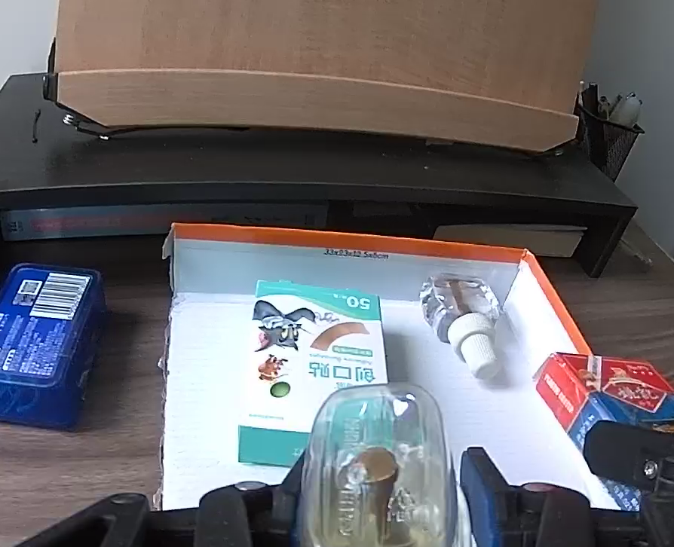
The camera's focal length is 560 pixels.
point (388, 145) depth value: 39 cm
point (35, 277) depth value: 28 cm
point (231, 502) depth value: 10 cm
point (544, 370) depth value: 20 cm
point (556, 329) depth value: 32 cm
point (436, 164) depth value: 38 cm
